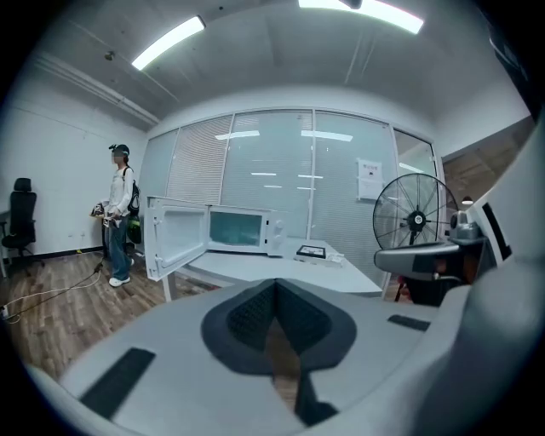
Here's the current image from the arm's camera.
- Does the camera see the surface at (282, 103) from a shorter distance than the surface at (392, 219)? Answer in JSON.
- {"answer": false}
- How far away from the viewer does the surface at (167, 152) sit? (in m) Answer in JSON.
- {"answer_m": 1.73}
- Need the farther of the surface at (226, 111) and the surface at (357, 290) from the camera. Answer in JSON.
- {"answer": "surface at (226, 111)"}
- Find the depth of the surface at (369, 233). (in m) Answer in JSON.
- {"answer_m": 1.26}
